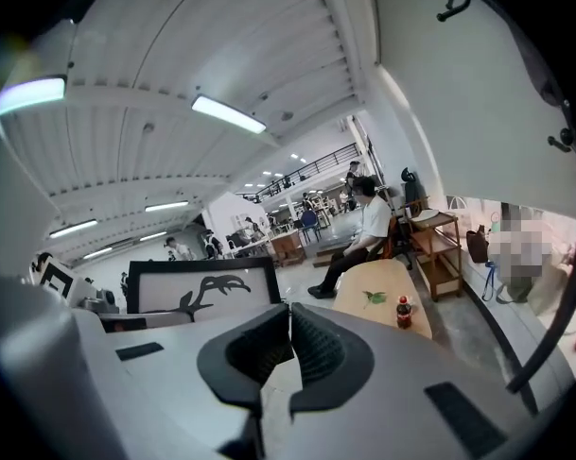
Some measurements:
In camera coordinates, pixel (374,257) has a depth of 129.8 cm.
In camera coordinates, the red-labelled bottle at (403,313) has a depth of 45.6 cm.
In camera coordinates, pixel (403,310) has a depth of 45.8 cm.
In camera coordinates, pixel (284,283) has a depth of 265.8 cm.
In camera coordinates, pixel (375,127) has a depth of 235.9 cm.
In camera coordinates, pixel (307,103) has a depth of 223.0 cm.
